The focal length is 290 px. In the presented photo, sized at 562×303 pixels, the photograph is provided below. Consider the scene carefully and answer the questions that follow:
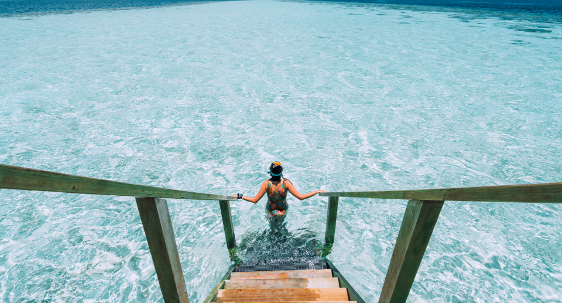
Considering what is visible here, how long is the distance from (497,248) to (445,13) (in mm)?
40476

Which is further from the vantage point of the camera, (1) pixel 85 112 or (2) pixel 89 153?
(1) pixel 85 112

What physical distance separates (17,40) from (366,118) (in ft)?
80.0

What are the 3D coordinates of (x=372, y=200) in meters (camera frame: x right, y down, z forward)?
(2.19, 1.16, 6.89)

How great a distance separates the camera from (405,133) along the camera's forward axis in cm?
953

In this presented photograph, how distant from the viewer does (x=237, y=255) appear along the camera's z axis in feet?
16.3

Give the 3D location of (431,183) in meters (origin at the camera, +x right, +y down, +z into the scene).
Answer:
(3.81, 0.80, 7.29)

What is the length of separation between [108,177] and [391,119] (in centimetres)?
913

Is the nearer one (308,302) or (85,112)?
(308,302)

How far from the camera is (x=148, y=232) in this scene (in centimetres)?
176

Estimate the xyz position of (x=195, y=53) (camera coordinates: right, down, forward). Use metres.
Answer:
(-5.47, -6.23, 18.41)

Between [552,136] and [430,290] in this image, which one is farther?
[552,136]

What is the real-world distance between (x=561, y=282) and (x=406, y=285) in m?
4.90

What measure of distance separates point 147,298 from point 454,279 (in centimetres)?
507

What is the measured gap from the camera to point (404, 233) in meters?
1.78

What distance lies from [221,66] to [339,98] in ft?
24.1

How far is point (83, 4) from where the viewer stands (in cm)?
4988

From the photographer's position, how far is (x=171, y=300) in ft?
6.89

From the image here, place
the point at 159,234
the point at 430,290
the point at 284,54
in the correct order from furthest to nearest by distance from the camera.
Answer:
1. the point at 284,54
2. the point at 430,290
3. the point at 159,234

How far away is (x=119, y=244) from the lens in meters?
5.53

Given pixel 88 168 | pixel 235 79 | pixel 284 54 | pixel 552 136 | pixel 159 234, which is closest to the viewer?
pixel 159 234

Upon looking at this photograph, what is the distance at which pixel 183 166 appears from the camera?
7.94 m

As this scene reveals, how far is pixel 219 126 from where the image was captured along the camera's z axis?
32.8ft
